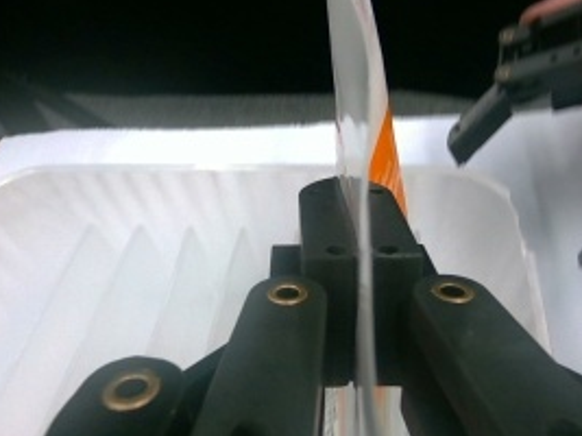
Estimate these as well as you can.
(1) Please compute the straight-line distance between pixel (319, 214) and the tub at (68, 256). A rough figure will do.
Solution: About 201 millimeters.
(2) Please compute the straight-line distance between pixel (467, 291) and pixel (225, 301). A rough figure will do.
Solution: About 205 millimeters.
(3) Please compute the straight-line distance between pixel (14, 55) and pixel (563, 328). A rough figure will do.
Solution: About 1417 millimeters.
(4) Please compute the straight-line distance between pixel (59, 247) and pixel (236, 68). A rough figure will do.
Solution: About 1045 millimeters.
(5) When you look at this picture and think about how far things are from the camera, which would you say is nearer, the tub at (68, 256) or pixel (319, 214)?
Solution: Pixel (319, 214).
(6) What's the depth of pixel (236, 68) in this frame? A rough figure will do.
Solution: About 1222 millimeters.
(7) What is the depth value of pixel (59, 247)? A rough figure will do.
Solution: About 255 millimeters.
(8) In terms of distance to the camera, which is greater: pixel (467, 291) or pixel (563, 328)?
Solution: Pixel (563, 328).
